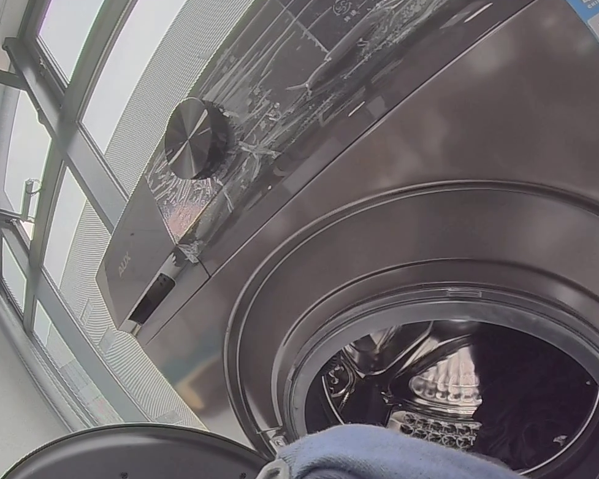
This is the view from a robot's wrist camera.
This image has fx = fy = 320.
the drum located at 465,400 camera range ... 18.8 inches.
